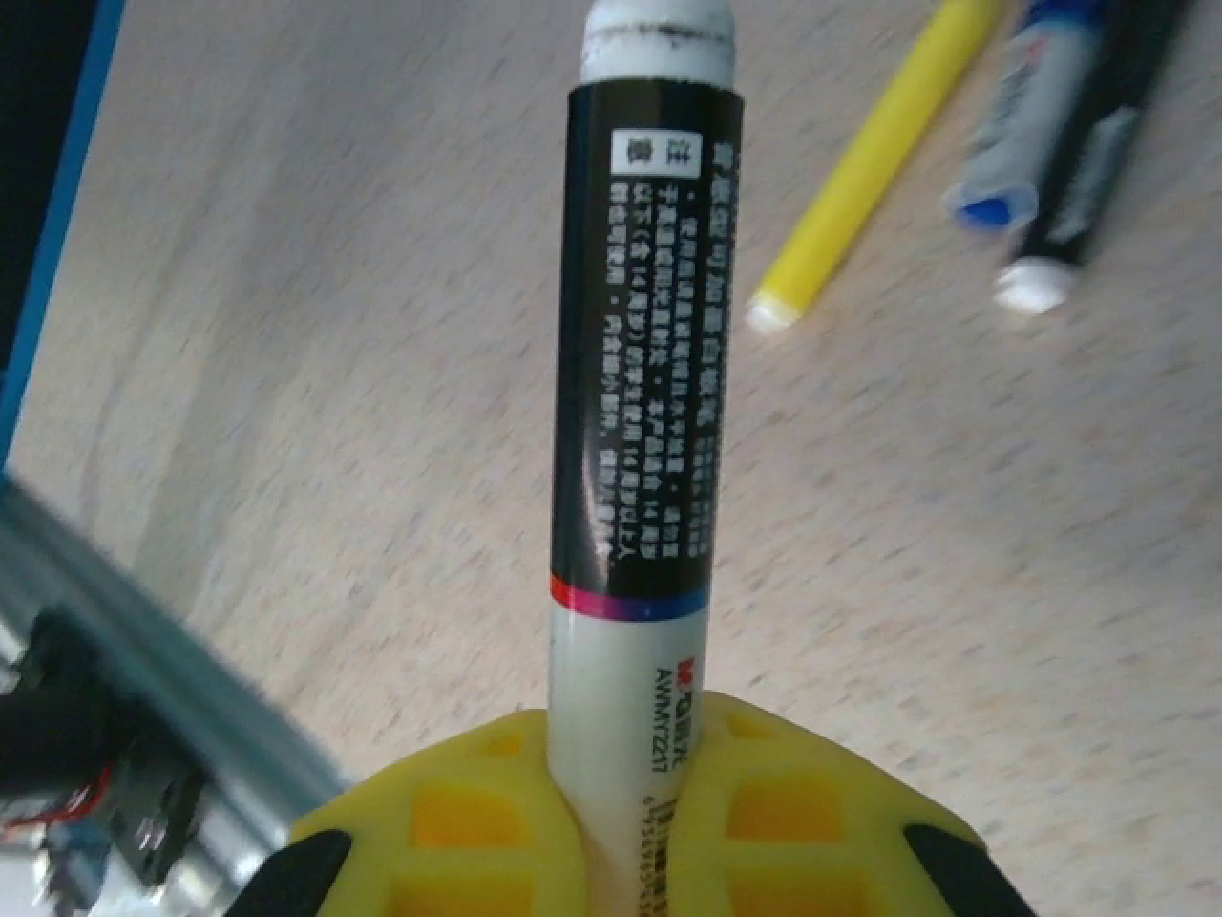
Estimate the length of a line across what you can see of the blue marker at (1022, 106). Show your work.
True size ≈ 1.7 cm
Edge pixels: (995, 95), (1062, 122)
Size in the image = √((1062 − 995)² + (122 − 95)²) = 72 px
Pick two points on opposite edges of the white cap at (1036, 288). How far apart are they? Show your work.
True size ≈ 1.4 cm
Edge pixels: (1036, 258), (1036, 314)
Size in the image = 314 − 258 = 56 px
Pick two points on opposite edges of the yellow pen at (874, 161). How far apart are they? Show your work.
True size ≈ 1.5 cm
Edge pixels: (850, 146), (895, 175)
Size in the image = √((895 − 850)² + (175 − 146)²) = 54 px
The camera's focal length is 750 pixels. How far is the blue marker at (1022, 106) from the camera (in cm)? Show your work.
Distance = focal length × true size / size in the image = 750 × 1.7 / 72 = 17.7 cm
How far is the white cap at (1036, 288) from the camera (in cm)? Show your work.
Distance = focal length × true size / size in the image = 750 × 1.4 / 56 = 18.8 cm
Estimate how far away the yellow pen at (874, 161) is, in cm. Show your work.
Distance = focal length × true size / size in the image = 750 × 1.5 / 54 = 20.8 cm
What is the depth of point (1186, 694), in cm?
16.5
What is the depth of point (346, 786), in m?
0.310
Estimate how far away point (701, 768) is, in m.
0.072
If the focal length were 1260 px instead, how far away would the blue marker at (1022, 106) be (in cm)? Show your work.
Distance = focal length × true size / size in the image = 1260 × 1.7 / 72 = 29.8 cm
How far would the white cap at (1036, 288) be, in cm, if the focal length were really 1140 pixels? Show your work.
Distance = focal length × true size / size in the image = 1140 × 1.4 / 56 = 28.5 cm
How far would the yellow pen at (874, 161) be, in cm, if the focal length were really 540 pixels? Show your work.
Distance = focal length × true size / size in the image = 540 × 1.5 / 54 = 15.0 cm
